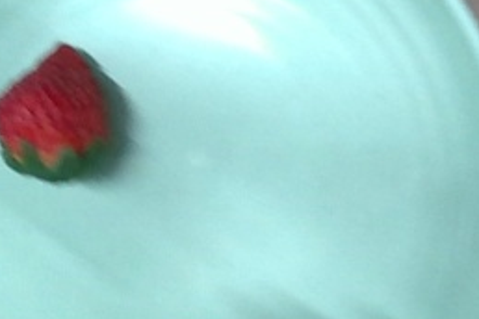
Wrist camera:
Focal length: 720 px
Say the small red strawberry at <51, 119> is blown rightward. Does it drift toward the middle or the edge of the image?
The middle

Which thirds line could the pale mint-green plate at <314, 184> reach without crossing the centre of the frame: left or right?
Right

